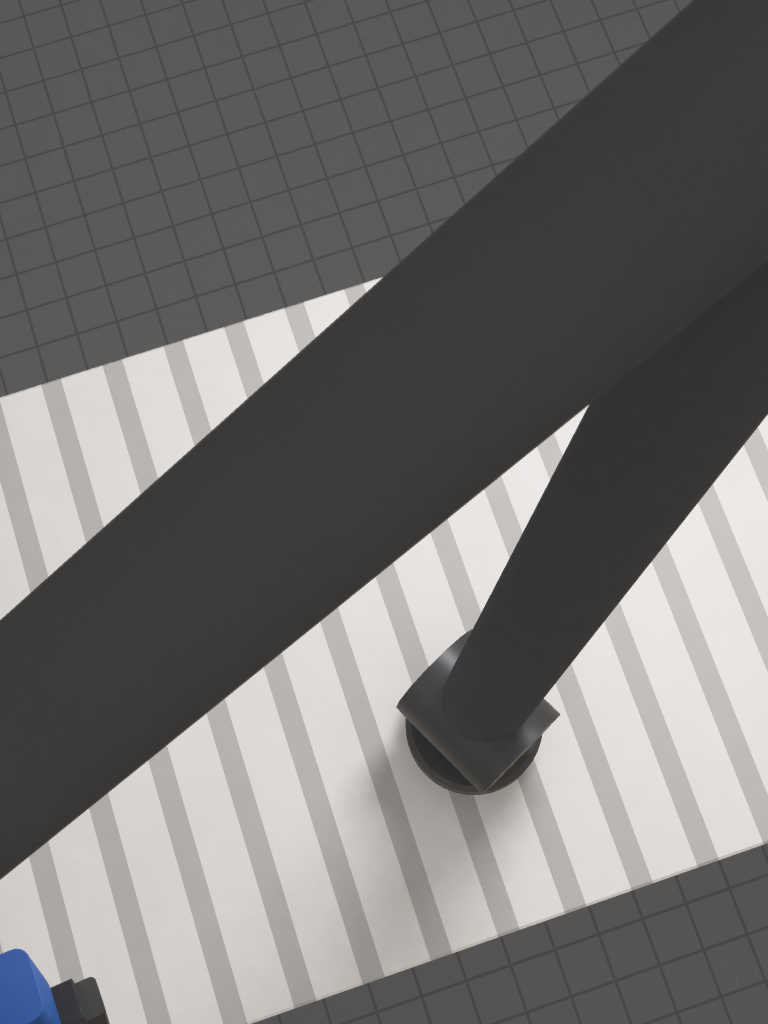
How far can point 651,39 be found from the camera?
0.33 metres

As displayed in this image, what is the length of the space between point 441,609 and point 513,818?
164 millimetres

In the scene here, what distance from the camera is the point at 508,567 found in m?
0.71

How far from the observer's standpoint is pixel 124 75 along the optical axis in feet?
6.96

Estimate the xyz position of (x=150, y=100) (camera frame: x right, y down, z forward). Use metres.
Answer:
(-0.347, -0.611, 2.108)

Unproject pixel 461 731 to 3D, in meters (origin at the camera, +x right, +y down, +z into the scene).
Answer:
(0.050, 0.142, 0.921)

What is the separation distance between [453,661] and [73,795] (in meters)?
0.56

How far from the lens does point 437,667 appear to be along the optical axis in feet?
3.06

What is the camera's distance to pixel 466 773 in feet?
3.10

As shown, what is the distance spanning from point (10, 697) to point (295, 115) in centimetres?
183.1

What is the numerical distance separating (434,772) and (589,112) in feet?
2.43

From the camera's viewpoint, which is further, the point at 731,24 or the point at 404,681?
the point at 404,681

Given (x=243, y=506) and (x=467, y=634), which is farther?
(x=467, y=634)

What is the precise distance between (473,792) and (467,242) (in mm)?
731

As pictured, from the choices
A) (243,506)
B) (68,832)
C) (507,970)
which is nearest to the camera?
(243,506)

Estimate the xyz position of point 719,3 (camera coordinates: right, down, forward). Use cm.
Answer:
(7.4, -11.1, 31.1)

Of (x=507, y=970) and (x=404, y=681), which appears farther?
(x=507, y=970)

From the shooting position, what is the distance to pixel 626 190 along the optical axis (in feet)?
1.03

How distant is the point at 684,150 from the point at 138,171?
1866 millimetres

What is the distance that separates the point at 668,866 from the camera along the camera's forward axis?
1.02 m

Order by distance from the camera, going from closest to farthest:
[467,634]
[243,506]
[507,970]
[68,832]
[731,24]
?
[731,24] < [243,506] < [467,634] < [68,832] < [507,970]

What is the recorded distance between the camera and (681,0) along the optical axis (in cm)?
213.6

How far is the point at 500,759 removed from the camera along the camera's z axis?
0.92m
